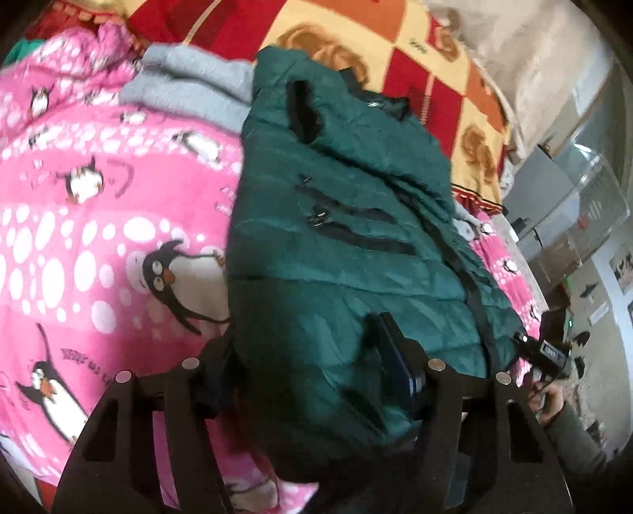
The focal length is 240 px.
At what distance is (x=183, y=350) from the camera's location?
98 millimetres

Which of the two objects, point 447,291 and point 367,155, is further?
point 367,155

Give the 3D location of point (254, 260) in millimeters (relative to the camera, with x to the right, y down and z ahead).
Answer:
(-30, 0, 122)

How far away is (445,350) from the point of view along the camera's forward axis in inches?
5.76

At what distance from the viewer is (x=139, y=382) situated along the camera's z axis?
0.064 meters

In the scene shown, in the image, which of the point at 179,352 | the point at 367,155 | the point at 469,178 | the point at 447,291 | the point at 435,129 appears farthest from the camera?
the point at 469,178

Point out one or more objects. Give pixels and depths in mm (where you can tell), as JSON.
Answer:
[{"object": "checked quilt", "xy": [415, 51]}, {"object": "jacket", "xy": [340, 245], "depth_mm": 158}, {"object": "penguin blanket", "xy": [99, 237]}, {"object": "folded sweater", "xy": [190, 87], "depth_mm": 241}]

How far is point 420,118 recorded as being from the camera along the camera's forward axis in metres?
0.481

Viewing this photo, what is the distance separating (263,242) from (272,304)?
1.54 inches

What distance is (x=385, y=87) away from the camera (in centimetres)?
42.3

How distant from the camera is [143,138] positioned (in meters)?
0.165

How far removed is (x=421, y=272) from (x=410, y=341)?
0.355ft

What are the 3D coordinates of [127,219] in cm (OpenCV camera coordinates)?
(-10.7, -2.3, 10.9)

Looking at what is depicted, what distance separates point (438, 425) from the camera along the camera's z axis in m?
0.047

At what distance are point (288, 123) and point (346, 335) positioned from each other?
0.816 ft

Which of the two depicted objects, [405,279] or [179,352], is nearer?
[179,352]

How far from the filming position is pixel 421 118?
483mm

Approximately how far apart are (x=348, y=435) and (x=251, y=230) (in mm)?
116
